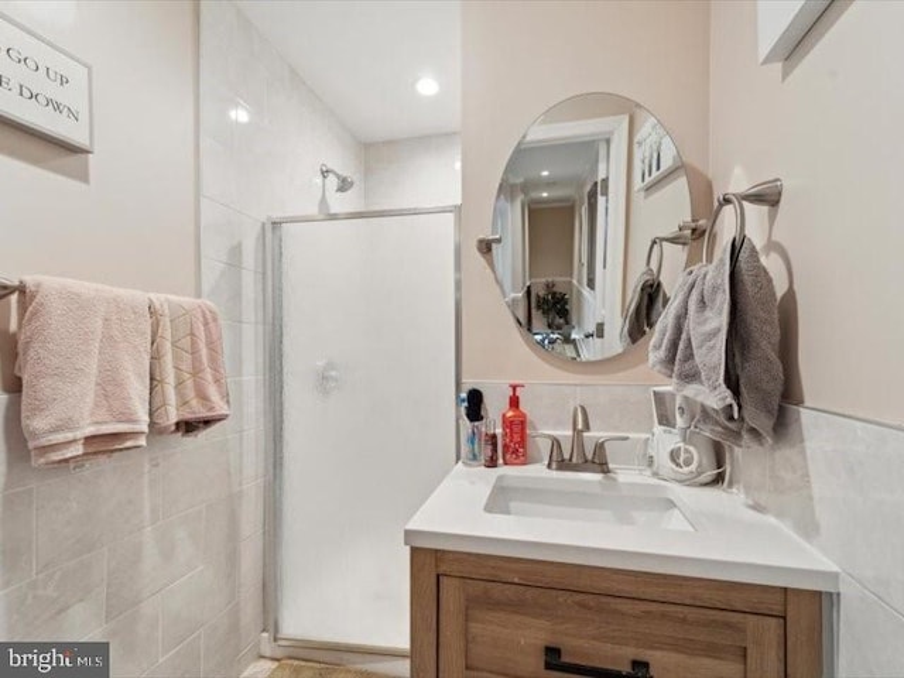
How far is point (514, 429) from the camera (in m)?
1.244
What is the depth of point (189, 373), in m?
1.126
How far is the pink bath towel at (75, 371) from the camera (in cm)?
87.5
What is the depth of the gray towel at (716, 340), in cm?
78.7
